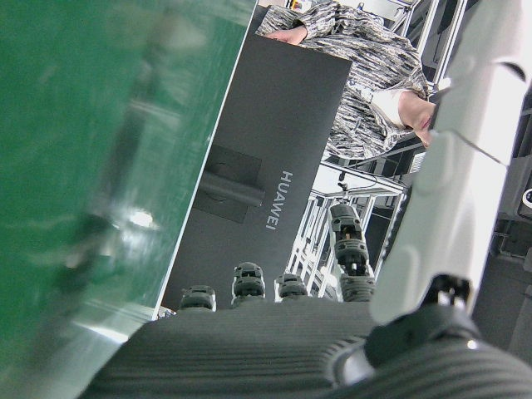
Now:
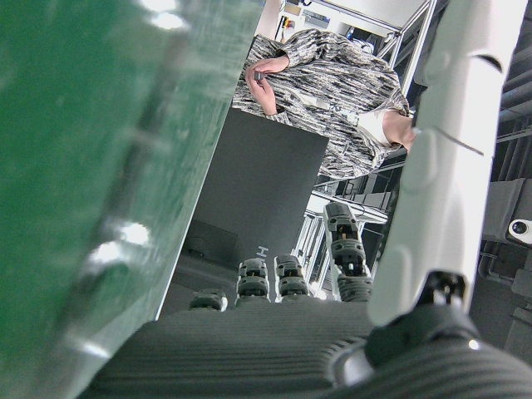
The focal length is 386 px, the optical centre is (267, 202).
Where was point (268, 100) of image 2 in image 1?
hidden
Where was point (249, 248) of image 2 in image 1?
[270, 188]
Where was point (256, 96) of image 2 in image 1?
hidden
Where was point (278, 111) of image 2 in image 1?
hidden
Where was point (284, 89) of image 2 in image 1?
hidden
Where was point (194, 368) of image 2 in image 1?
on the gripper
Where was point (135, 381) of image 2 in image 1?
on the gripper
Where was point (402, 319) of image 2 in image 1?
on the gripper
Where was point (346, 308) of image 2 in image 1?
on the gripper
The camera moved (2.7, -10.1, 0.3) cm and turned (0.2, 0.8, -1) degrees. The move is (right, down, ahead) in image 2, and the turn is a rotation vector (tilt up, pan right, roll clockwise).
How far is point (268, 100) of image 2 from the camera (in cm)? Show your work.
Same point in image 1: hidden, so can't triangulate
Depth by eye ≈ 122.4 cm
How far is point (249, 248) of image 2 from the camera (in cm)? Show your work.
Same point in image 1: (270, 188)
Lens distortion: small
Without the rotation = (270, 188) rotated by (-0.2, -0.8, 1) degrees = (265, 189)
Parallax in y = 189 - 248 = -59 px
Pixels from centre = 189 - 202 = -13 px
Depth = (focal length * move down - pixels from centre * move ahead) / parallax = (386 * (-10.1) - (-13) * 0.3) / (-59) = (-3898.6 - (-3.9)) / (-59) = -3894.7 / (-59) = 66.0 cm
